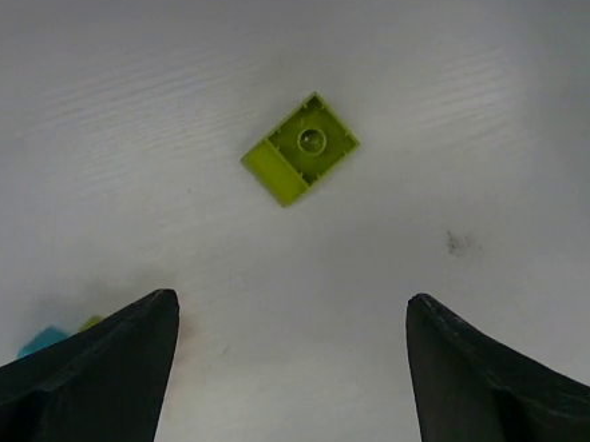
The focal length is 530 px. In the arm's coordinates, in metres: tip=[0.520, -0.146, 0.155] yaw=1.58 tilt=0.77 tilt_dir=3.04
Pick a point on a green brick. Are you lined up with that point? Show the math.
Green brick: at (311, 142)
Where the gripper would land, going straight down: (272, 250)
Error right in the image ~ 0.017 m
Error up in the image ~ 0.053 m
Image right, in the arm's axes = (cos(yaw), sin(yaw)) = (cos(1.58), sin(1.58)) = (-0.009, 1.000)
Image up, in the arm's axes = (-sin(yaw), cos(yaw)) = (-1.000, -0.009)
Move = error right * image right + error up * image up = 0.017 * (-0.009, 1.000) + 0.053 * (-1.000, -0.009) = (-0.053, 0.017) m
Target = tip + move = (0.520, -0.146) + (-0.053, 0.017) = (0.467, -0.129) m
Length of the move = sqrt((-0.053)**2 + 0.017**2) = 0.056 m
Lined up (within 0.02 m)? 0.056 >= 0.02, so no
